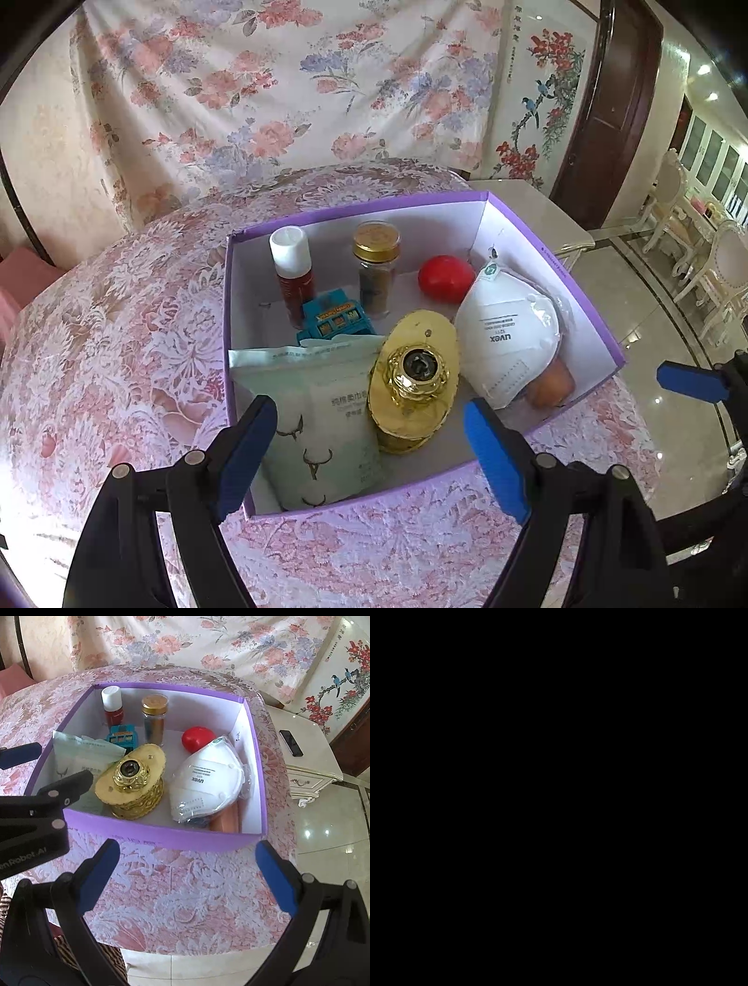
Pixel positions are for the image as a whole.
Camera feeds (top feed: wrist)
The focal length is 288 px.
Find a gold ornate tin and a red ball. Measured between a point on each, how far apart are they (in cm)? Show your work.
Gold ornate tin: pixel (414, 374), depth ≈ 20.1 cm
Red ball: pixel (444, 278), depth ≈ 31.2 cm
Difference in the image plane ≈ 10.1 cm
Depth difference = 31.2 - 20.1 = 11.1 cm
Distance = sqrt(difference in the image plane^2 + depth difference^2) = sqrt(10.1^2 + 11.1^2) = 15.0 cm
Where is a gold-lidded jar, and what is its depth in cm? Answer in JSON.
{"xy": [377, 262], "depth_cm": 26.1}
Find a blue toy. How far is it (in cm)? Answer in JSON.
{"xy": [334, 321], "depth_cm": 26.1}
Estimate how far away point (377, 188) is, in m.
0.510
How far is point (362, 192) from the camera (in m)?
0.497
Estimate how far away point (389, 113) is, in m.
0.683
